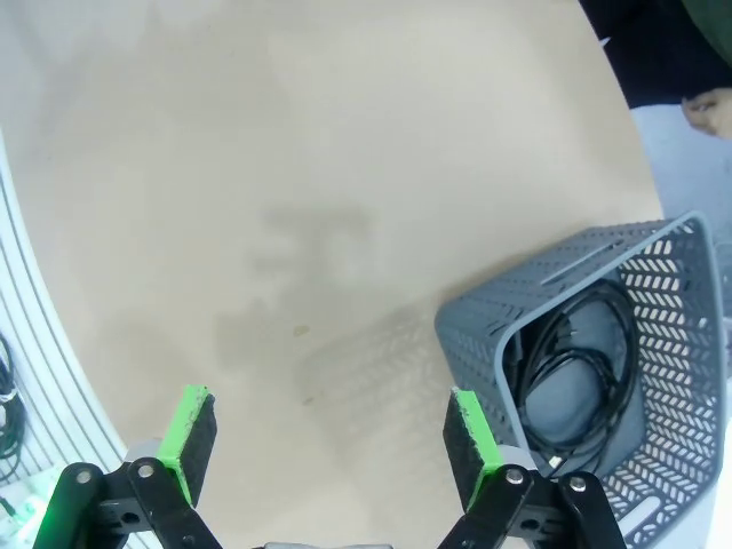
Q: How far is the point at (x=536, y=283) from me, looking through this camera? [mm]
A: In camera coordinates, the point at (x=536, y=283) has a depth of 273 mm.
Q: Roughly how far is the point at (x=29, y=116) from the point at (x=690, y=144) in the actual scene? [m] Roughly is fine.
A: The real-world distance between the point at (x=29, y=116) and the point at (x=690, y=144) is approximately 2.20 m.
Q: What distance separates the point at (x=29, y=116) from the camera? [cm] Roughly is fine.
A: Looking through the camera, the point at (x=29, y=116) is about 26 cm away.
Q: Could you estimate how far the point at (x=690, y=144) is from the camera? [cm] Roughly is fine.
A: Relative to the camera, the point at (x=690, y=144) sits at a depth of 143 cm.
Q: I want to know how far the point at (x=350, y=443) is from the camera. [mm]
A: The point at (x=350, y=443) has a depth from the camera of 338 mm.
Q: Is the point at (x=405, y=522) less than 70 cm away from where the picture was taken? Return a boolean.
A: True
